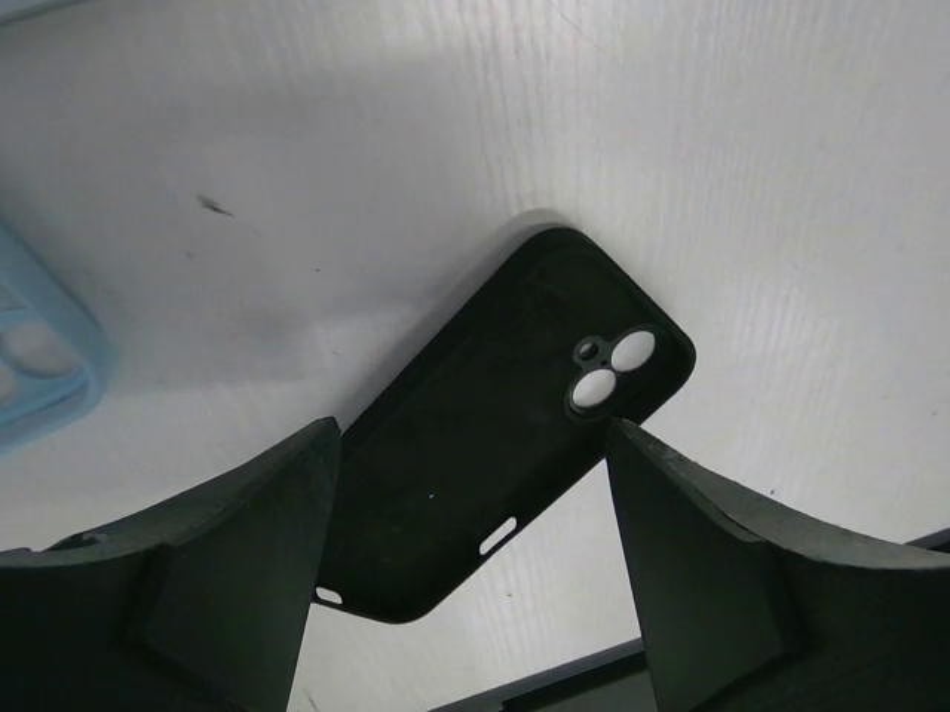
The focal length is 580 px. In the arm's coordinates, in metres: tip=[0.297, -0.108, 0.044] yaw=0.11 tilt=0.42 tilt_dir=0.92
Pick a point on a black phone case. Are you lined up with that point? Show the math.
Black phone case: at (472, 441)
Going straight down, the gripper lands at: (446, 375)
Offset right in the picture ≈ 0.009 m
Offset up in the picture ≈ -0.029 m
Picture right, in the arm's axes = (cos(yaw), sin(yaw)) = (cos(0.11), sin(0.11)) = (0.994, 0.110)
Picture up, in the arm's axes = (-sin(yaw), cos(yaw)) = (-0.110, 0.994)
Move = offset right × picture right + offset up × picture up = 0.009 × (0.994, 0.110) + (-0.029) × (-0.110, 0.994) = (0.012, -0.028) m
Goal = tip + move = (0.297, -0.108) + (0.012, -0.028) = (0.309, -0.136) m
Length of the move = √(0.012² + (-0.028)²) = 0.030 m
Lined up (within 0.02 m)? 0.030 ≥ 0.02, so no
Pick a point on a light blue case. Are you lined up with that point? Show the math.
Light blue case: at (45, 399)
Going straight down, the gripper lands at: (446, 375)
Offset right in the picture ≈ -0.101 m
Offset up in the picture ≈ 0.011 m (as if seen from straight overhead; perspective puts the point's pixel below the landing spot)
Picture right, in the arm's axes = (cos(yaw), sin(yaw)) = (cos(0.11), sin(0.11)) = (0.994, 0.110)
Picture up, in the arm's axes = (-sin(yaw), cos(yaw)) = (-0.110, 0.994)
Move = offset right × picture right + offset up × picture up = -0.101 × (0.994, 0.110) + 0.011 × (-0.110, 0.994) = (-0.102, 0.000) m
Goal = tip + move = (0.297, -0.108) + (-0.102, 0.000) = (0.195, -0.108) m
Length of the move = √((-0.102)² + 0.000²) = 0.102 m
Lined up (within 0.02 m)? 0.102 ≥ 0.02, so no
